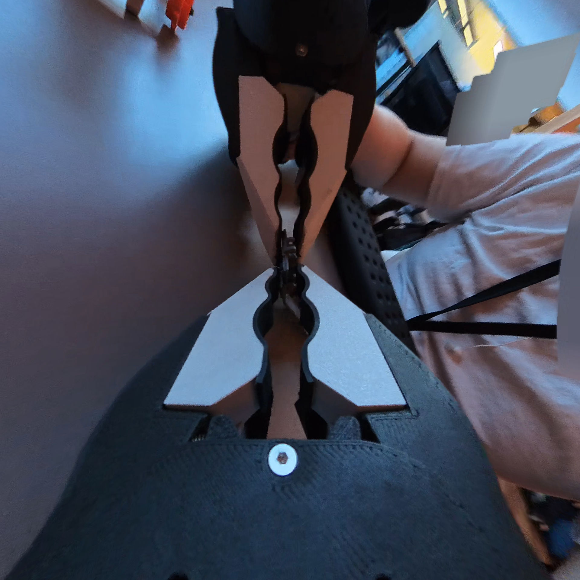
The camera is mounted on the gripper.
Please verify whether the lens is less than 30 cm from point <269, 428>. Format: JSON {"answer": true}
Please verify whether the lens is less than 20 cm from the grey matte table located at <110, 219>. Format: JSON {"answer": true}
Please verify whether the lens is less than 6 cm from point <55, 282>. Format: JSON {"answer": false}
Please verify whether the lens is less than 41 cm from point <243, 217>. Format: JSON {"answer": true}
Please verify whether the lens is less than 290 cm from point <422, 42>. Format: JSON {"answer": false}
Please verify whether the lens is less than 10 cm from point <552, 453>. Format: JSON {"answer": false}
